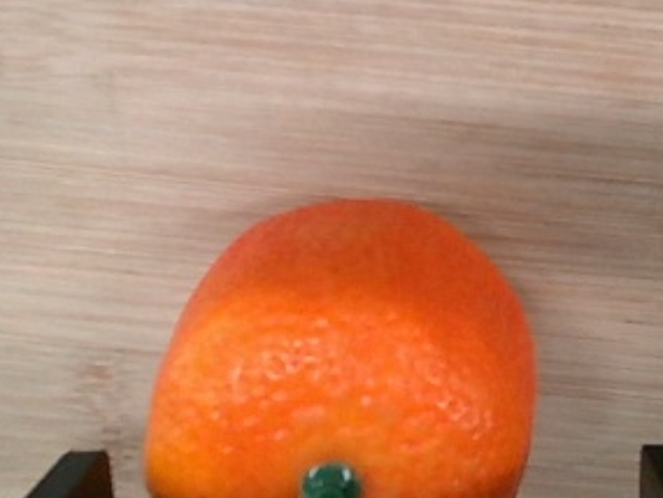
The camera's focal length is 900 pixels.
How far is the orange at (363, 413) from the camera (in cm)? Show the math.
Actual span ≈ 5.9 cm
Endpoints: (171, 349), (524, 467)
Span in the image = √((524 - 171)² + (467 - 349)²) = 372 px
Distance from the camera = focal length · actual span / span in the image = 900 · 5.9 / 372 = 14.3 cm
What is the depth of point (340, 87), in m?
0.173
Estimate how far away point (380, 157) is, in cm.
17.6
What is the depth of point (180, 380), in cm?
13.9
